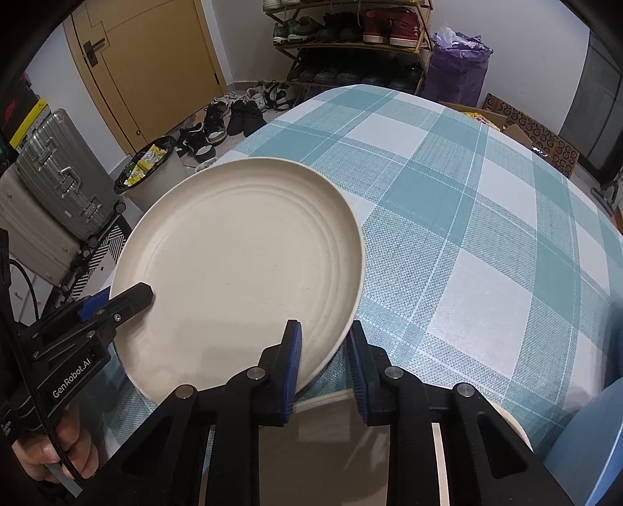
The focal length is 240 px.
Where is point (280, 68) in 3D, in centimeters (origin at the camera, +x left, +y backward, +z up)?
(26.9, -109.1, 126.3)

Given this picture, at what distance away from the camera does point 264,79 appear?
1.235 m

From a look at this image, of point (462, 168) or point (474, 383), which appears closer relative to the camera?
point (474, 383)

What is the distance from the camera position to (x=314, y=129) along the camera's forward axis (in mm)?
239

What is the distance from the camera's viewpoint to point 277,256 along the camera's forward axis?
15.9 centimetres

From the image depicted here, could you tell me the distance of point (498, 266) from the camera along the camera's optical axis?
14.7cm

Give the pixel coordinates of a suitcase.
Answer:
[58, 187]

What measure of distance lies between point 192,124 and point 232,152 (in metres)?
1.494

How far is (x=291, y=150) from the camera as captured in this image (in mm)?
221

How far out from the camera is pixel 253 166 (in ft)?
0.596

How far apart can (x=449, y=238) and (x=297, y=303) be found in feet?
0.397

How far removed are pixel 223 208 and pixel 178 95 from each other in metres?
1.734

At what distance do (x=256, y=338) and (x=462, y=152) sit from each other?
0.271 m

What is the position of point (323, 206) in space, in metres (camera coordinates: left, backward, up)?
(0.000, -0.165, 0.044)

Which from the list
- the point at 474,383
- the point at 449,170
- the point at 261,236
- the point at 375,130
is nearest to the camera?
the point at 474,383

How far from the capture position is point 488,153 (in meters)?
0.211

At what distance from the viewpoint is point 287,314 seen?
141mm

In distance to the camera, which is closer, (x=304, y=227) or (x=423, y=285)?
(x=423, y=285)
